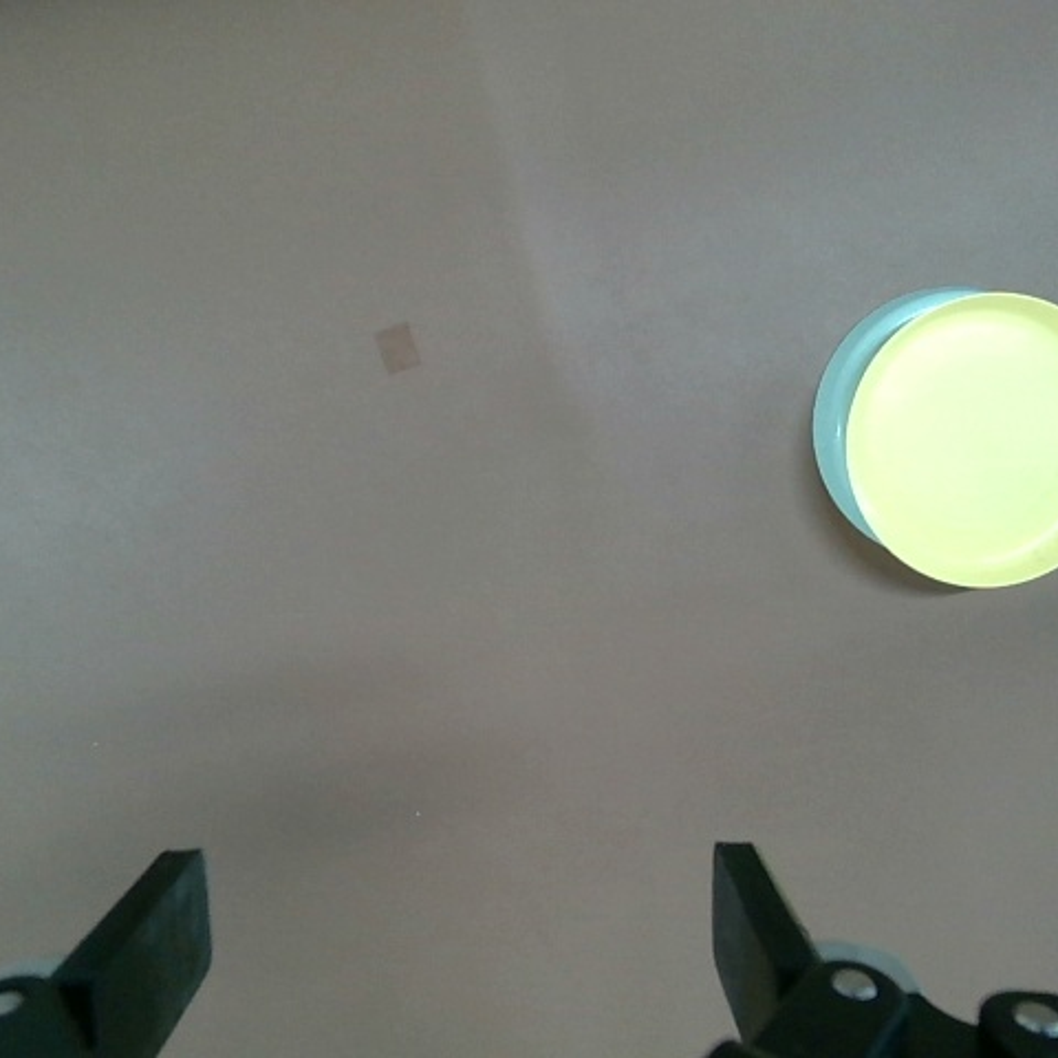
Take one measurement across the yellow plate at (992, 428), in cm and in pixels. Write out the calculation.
Real size ~ 18.4 cm
Edge pixels: (928, 313), (1055, 567)
Size in pixels = sqrt((1055 - 928)**2 + (567 - 313)**2) = 284 px
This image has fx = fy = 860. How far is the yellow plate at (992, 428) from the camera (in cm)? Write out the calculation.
Distance = focal length * real size / size in pixels = 860 * 18.4 / 284 = 55.7 cm
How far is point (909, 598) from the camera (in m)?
0.58
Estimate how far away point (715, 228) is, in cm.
55.8
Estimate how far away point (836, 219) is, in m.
0.56
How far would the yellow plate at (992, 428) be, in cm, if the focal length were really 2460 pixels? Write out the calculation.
Distance = focal length * real size / size in pixels = 2460 * 18.4 / 284 = 159.4 cm
